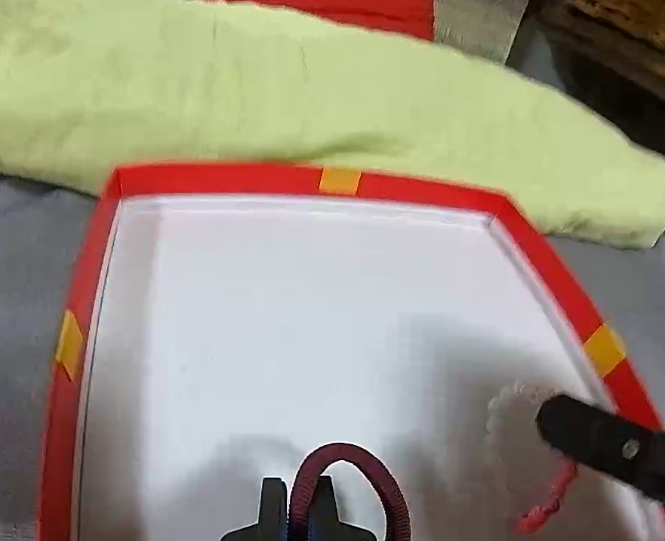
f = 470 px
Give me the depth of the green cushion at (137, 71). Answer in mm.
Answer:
The depth is 248 millimetres.
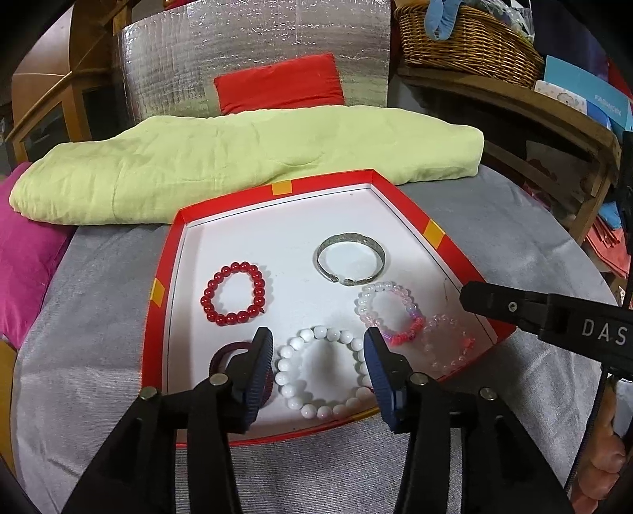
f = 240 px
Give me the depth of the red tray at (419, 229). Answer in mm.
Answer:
The depth is 239 millimetres.
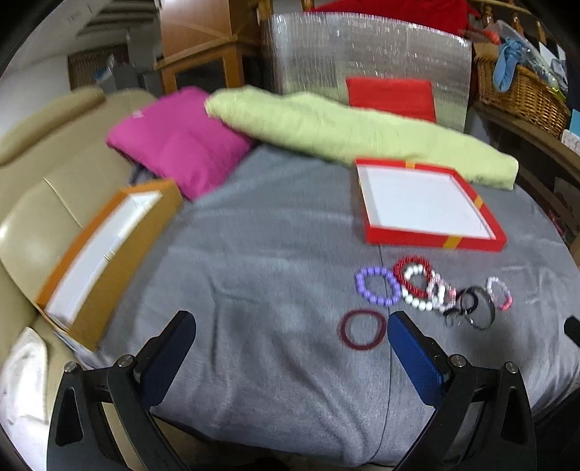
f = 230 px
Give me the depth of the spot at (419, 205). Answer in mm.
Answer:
The depth is 365 millimetres.
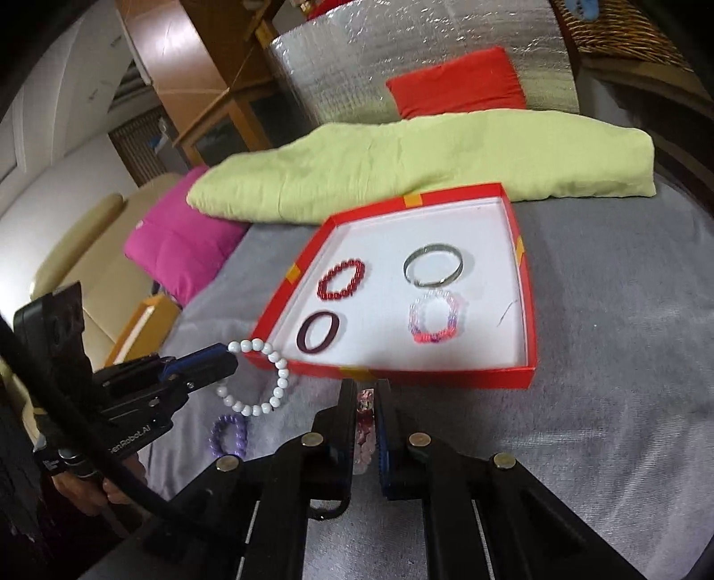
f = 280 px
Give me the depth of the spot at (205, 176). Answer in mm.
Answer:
The depth is 505 millimetres.
